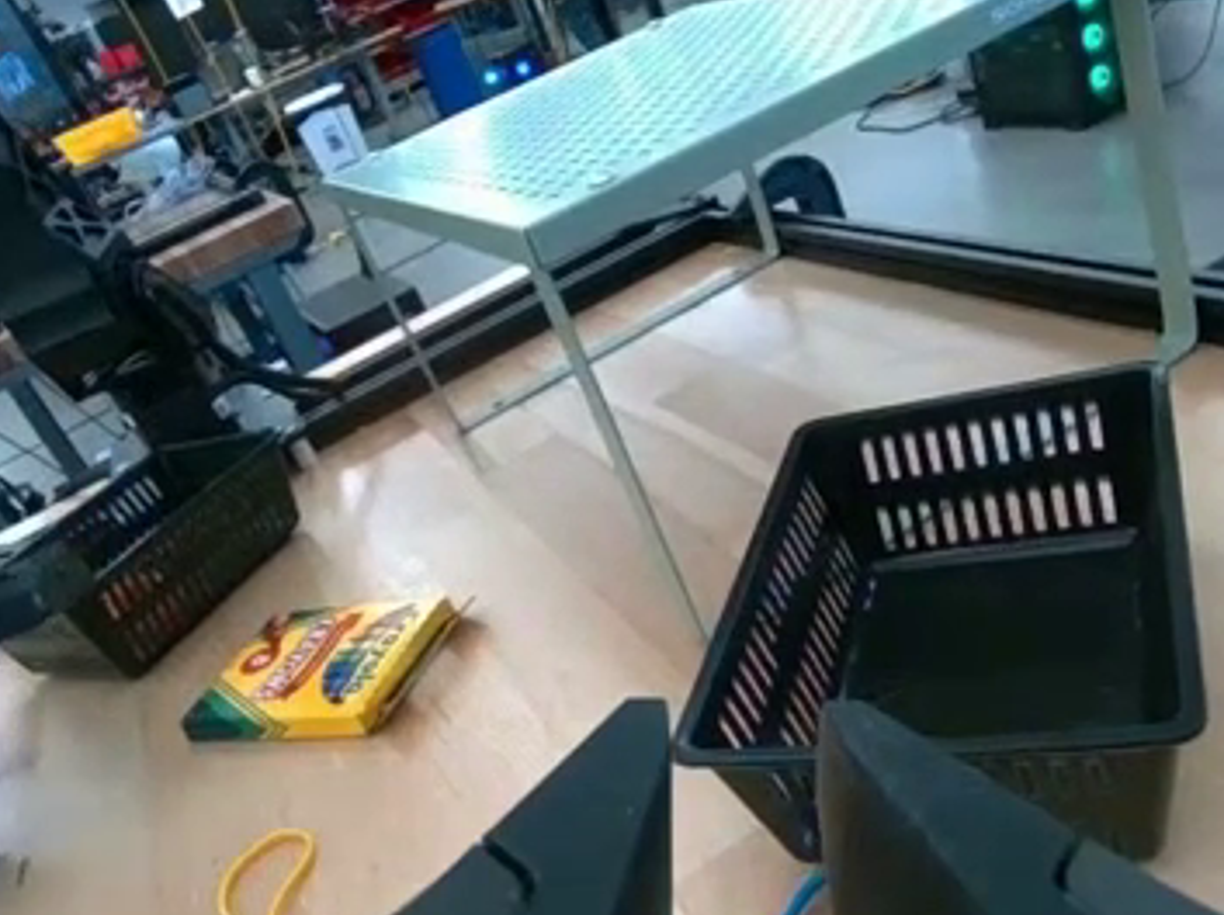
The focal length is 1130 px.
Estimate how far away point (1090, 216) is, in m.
2.64
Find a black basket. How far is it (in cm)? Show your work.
Position in the image: (188, 518)
Opposite edges: (22, 664), (283, 447)
Apparent size = √((283 − 22)² + (664 − 447)²) = 339 px
Actual size ≈ 16.6 cm
Depth = focal length × actual size / apparent size = 1130 × 16.6 / 339 = 55.3 cm
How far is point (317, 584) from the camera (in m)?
0.54
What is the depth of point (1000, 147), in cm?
331.6
